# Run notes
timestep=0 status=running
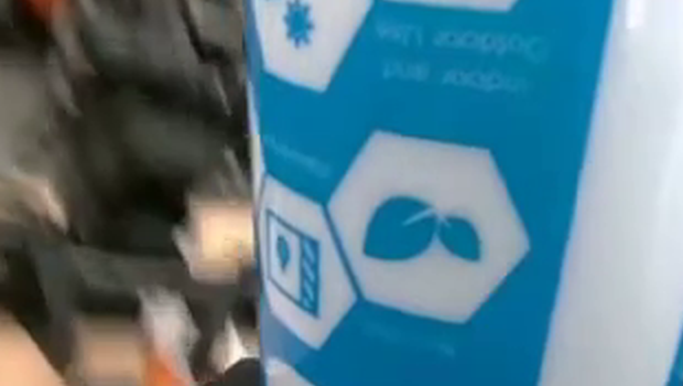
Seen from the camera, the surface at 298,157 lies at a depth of 0.06 metres.
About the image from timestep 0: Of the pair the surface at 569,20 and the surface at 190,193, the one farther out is the surface at 190,193.
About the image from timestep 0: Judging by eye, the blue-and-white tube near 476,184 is 0.06 metres from the camera.
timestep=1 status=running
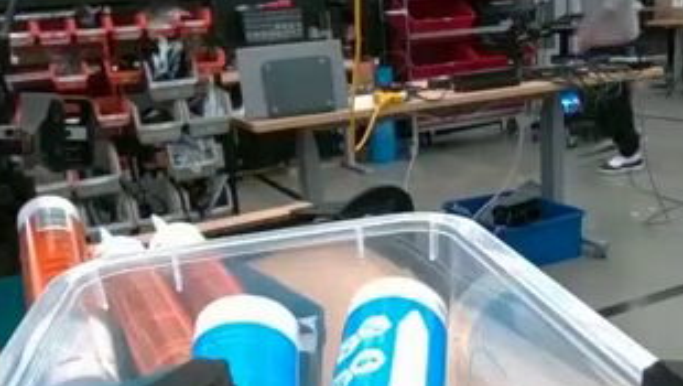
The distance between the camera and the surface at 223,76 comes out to 2.36 metres.
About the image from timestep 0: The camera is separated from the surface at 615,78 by 0.05 metres.
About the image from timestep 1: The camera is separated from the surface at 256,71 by 2.30 metres.
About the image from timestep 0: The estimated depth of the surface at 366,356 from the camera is 0.06 metres.
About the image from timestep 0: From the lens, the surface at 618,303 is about 0.06 metres away.
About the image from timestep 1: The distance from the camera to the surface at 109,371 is 0.30 metres.
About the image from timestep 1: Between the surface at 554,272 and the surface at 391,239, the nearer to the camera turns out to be the surface at 391,239.
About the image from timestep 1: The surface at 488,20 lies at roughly 4.62 metres from the camera.
